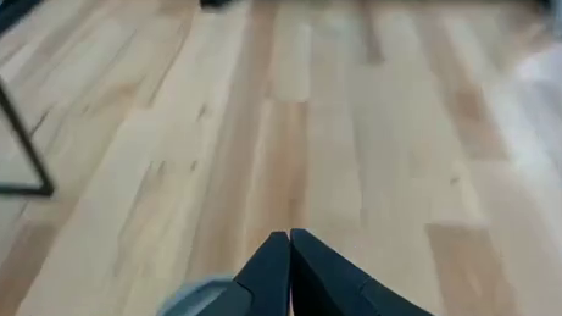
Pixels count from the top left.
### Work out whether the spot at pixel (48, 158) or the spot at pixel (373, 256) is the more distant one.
The spot at pixel (48, 158).

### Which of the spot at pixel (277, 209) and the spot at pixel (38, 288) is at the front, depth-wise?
The spot at pixel (38, 288).

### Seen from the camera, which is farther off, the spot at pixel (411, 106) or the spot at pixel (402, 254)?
The spot at pixel (411, 106).

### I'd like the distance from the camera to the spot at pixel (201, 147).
Around 35.1 centimetres.

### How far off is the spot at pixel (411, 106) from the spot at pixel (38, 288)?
Around 36.1 centimetres.

